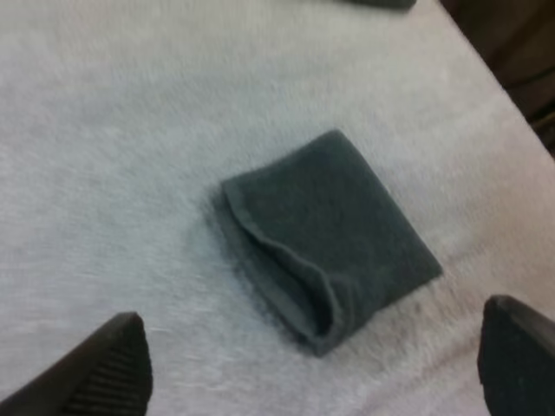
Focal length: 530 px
Ranking point (286, 351) and point (35, 369) by distance from the camera, which comes out farther? Answer: point (286, 351)
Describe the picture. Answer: A dark, folded piece of cloth lies on a pale, wrinkled fabric surface, with dark gripper tips at the lower corners.
Is point (516, 367) less than 3.8 centimeters from the camera? Reply YES or NO. Answer: NO.
How far from point (286, 351) is point (405, 134), in cm? Answer: 21.4
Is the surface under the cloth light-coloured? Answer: Yes, it is a pale greyish colour.
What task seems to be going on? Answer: Folding a cloth
Say the depth of point (261, 58). Report lengths in cm. Answer: 42.0
